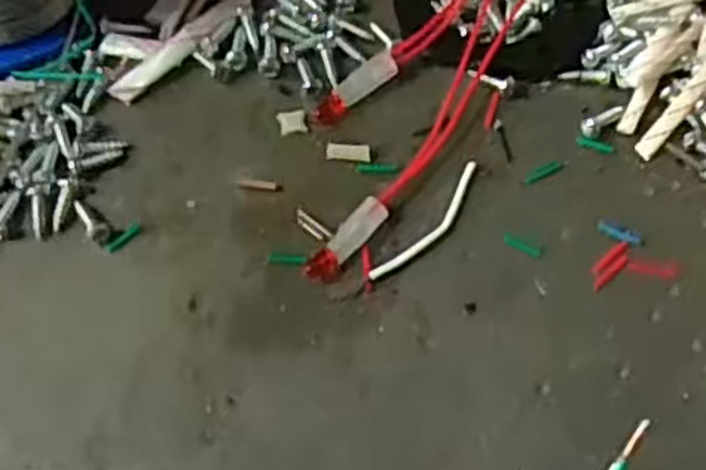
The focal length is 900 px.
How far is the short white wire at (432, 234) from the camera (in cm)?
22.8
